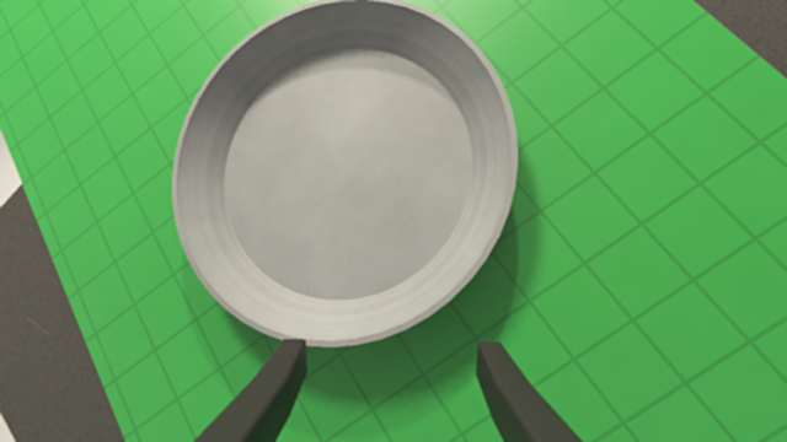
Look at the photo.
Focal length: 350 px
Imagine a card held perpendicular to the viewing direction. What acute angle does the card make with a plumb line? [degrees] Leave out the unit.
75
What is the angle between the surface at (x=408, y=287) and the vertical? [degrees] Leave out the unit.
48
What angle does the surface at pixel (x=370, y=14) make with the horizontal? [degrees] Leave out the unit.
46
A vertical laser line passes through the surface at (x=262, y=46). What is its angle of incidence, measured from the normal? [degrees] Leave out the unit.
46
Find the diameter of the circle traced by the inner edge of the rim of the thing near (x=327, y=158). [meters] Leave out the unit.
0.17
